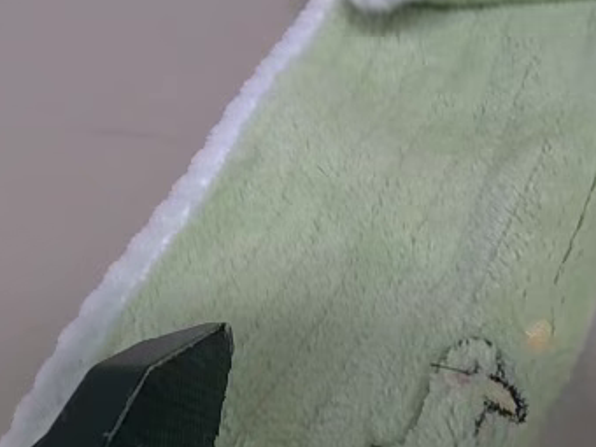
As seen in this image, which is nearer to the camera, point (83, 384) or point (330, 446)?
point (83, 384)

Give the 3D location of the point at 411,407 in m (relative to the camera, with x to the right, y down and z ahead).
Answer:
(0.021, 0.034, 0.123)

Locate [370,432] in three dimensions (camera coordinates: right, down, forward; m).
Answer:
(0.013, 0.037, 0.121)

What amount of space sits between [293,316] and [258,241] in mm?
24

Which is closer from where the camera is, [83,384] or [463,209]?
[83,384]

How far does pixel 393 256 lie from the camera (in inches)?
6.03

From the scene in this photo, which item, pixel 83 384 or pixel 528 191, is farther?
pixel 528 191

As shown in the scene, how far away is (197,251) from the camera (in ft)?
0.55

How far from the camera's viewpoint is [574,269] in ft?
0.48

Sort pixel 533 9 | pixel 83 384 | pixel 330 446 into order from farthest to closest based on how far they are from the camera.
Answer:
pixel 533 9 > pixel 330 446 > pixel 83 384

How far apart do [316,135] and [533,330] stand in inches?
3.15

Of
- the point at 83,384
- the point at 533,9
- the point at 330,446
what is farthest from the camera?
the point at 533,9

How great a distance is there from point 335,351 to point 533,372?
1.56 inches

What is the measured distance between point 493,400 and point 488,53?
11.1 cm

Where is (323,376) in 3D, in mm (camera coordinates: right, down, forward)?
(5, 30, 134)

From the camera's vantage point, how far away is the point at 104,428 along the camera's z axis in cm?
6.8

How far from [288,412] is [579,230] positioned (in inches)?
3.09

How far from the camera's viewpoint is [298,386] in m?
0.13

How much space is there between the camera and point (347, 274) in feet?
0.50

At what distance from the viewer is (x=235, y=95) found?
0.21m

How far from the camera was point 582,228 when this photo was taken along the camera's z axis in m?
0.15

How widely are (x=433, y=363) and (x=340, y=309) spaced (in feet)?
0.08

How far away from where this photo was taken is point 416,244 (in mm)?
155
